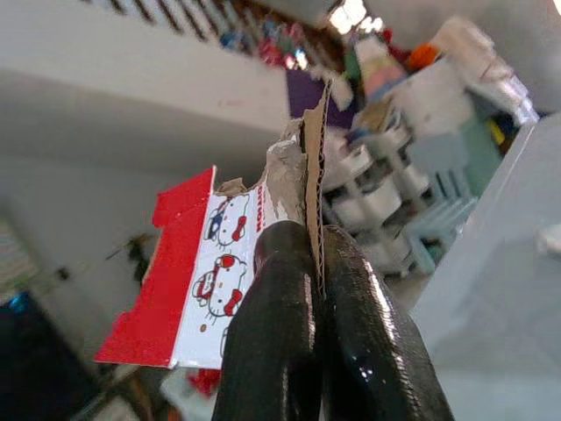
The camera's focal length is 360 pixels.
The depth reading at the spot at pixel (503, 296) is 27.9 centimeters.
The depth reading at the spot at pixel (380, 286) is 6.8 centimeters.
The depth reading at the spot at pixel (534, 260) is 30.2 centimeters.
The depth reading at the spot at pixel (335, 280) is 7.0 centimeters.
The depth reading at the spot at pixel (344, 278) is 6.9 centimeters.
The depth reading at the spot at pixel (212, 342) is 14.6 centimeters.
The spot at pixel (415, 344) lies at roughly 6.2 centimeters from the camera.
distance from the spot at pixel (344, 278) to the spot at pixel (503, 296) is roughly 27.1 centimeters
